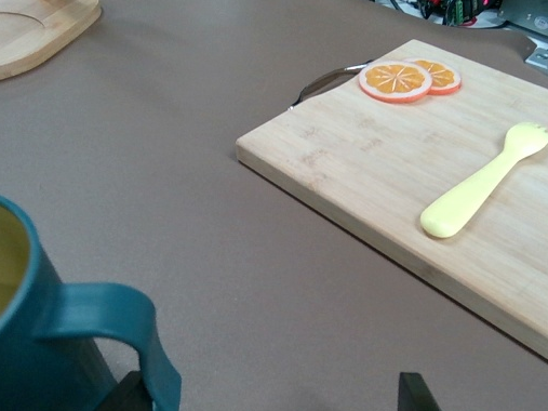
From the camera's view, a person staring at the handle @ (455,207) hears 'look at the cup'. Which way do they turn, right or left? left
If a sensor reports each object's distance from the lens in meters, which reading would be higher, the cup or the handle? the handle
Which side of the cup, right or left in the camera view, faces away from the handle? left
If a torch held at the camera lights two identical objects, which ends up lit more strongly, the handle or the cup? the cup
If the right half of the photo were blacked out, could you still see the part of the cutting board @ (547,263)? no
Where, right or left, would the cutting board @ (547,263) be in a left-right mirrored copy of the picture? left
